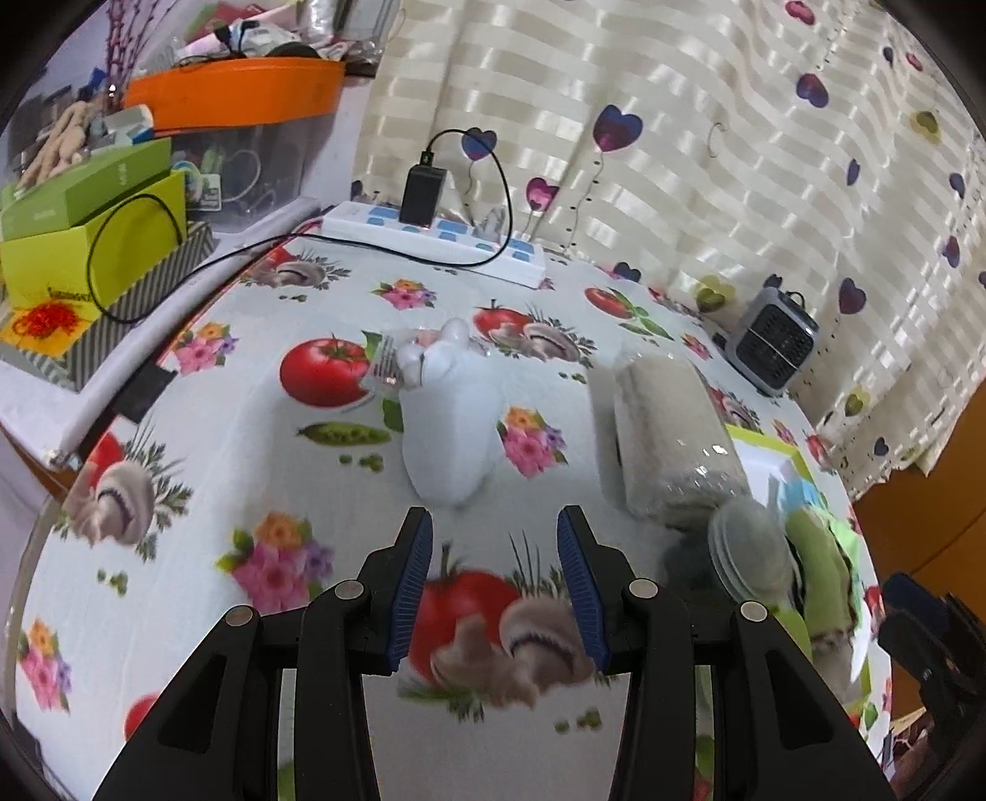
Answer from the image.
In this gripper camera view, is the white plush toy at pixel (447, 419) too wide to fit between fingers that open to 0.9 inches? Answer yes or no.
yes
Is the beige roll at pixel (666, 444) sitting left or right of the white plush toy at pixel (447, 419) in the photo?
right
